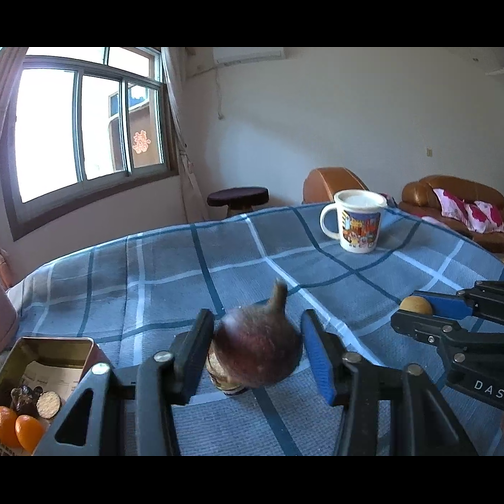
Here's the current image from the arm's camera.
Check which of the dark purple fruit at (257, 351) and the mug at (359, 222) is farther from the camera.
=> The mug
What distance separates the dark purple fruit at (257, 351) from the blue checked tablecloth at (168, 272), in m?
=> 0.274m
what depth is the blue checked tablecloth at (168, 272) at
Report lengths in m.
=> 0.335m
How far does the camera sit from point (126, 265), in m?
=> 0.336m
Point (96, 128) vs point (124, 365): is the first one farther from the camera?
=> Yep
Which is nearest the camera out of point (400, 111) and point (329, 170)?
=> Point (329, 170)
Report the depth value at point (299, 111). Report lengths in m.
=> 2.037m
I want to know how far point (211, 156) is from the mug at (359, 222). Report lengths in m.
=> 2.453m
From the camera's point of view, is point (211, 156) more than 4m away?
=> Nope
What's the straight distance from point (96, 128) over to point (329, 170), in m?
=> 1.741m
